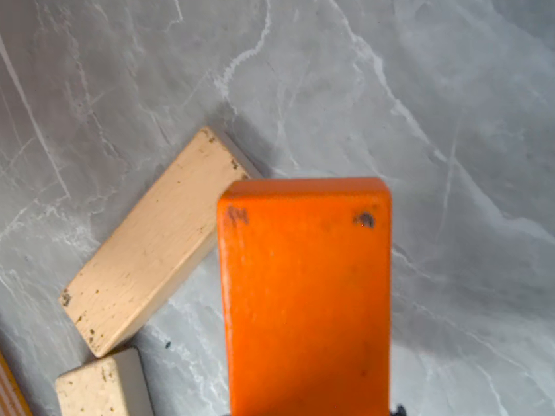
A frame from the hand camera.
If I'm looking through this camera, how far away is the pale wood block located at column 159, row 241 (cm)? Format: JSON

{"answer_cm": 16.6}

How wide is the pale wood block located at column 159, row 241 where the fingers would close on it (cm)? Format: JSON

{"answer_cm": 3.2}

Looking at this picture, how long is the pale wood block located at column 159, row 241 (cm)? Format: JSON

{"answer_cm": 9.1}

